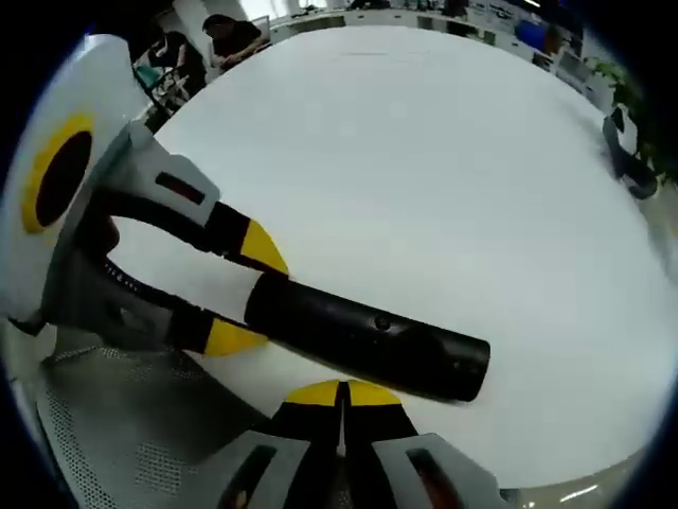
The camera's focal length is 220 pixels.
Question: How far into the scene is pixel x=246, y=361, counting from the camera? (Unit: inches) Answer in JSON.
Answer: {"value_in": 5.6}

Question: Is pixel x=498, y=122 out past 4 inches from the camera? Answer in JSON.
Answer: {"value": true}

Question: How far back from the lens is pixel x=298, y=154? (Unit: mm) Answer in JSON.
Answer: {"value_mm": 194}

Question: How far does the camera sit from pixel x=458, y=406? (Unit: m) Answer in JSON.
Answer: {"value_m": 0.112}

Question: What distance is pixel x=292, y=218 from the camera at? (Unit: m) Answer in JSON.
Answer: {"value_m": 0.171}

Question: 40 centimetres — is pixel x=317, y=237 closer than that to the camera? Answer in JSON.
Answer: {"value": true}

